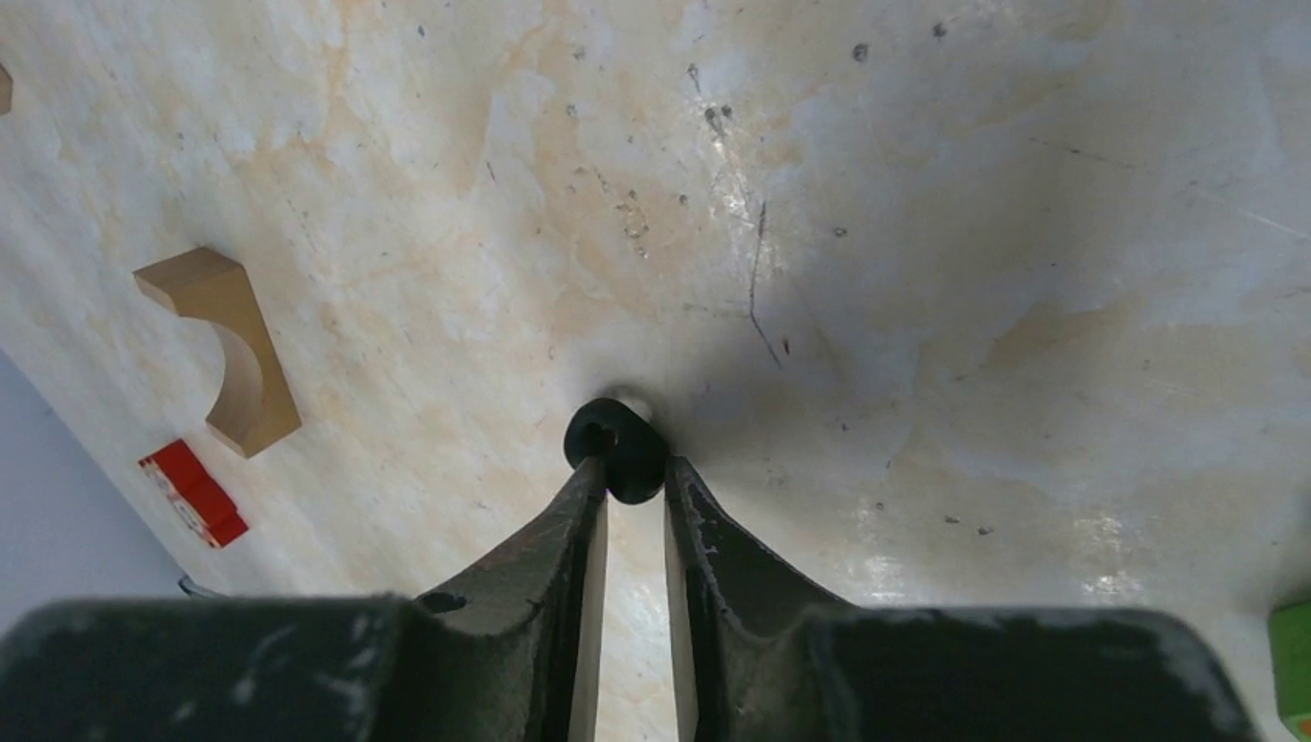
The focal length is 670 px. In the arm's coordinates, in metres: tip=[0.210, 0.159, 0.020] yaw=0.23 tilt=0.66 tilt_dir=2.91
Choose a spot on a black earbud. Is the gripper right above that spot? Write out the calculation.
Black earbud: at (616, 441)
Where the gripper would land: (638, 467)
Offset right in the picture ≈ -0.006 m
Offset up in the picture ≈ 0.005 m
Picture right, in the arm's axes = (cos(yaw), sin(yaw)) = (cos(0.23), sin(0.23)) = (0.974, 0.228)
Picture up, in the arm's axes = (-sin(yaw), cos(yaw)) = (-0.228, 0.974)
Move = offset right × picture right + offset up × picture up = -0.006 × (0.974, 0.228) + 0.005 × (-0.228, 0.974) = (-0.007, 0.004) m
New position = tip + move = (0.210, 0.159) + (-0.007, 0.004) = (0.203, 0.163) m
Distance to move = √((-0.007)² + 0.004²) = 0.008 m
Lined up (within 0.02 m)? 0.008 < 0.02, so yes
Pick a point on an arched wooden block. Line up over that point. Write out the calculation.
Arched wooden block: at (232, 347)
Where the gripper would land: (638, 467)
Offset right in the picture ≈ -0.187 m
Offset up in the picture ≈ -0.033 m (measured parallel to the ground, though from here the point appears above the landing spot)
Picture right, in the arm's axes = (cos(yaw), sin(yaw)) = (cos(0.23), sin(0.23)) = (0.974, 0.228)
Picture up, in the arm's axes = (-sin(yaw), cos(yaw)) = (-0.228, 0.974)
Move = offset right × picture right + offset up × picture up = -0.187 × (0.974, 0.228) + (-0.033) × (-0.228, 0.974) = (-0.175, -0.075) m
New position = tip + move = (0.210, 0.159) + (-0.175, -0.075) = (0.035, 0.084) m
Distance to move = √((-0.175)² + (-0.075)²) = 0.190 m
Lined up before the move (within 0.02 m)? 0.190 ≥ 0.02, so no
